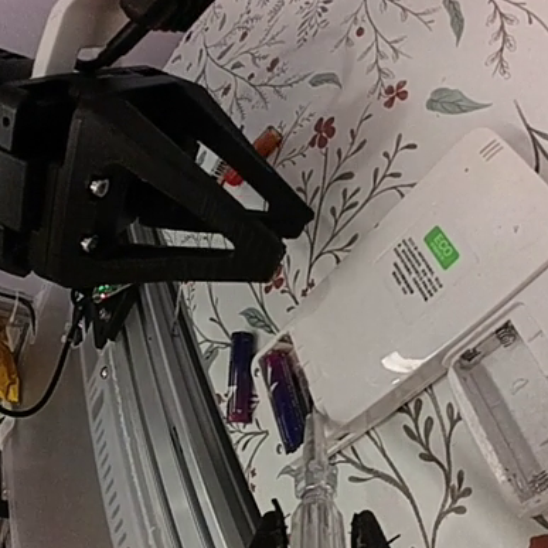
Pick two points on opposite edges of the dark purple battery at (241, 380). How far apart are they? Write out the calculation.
True size ≈ 4.3 cm
Opposite edges: (240, 422), (243, 332)
Size in the image = √((243 - 240)² + (422 - 332)²) = 90 px
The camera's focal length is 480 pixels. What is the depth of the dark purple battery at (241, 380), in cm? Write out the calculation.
Depth = focal length · true size / size in the image = 480 · 4.3 / 90 = 22.9 cm
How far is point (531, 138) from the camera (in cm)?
14.9
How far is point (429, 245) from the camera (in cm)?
14.8
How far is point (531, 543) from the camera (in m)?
0.11
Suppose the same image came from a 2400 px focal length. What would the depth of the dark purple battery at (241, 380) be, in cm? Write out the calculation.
Depth = focal length · true size / size in the image = 2400 · 4.3 / 90 = 114.7 cm
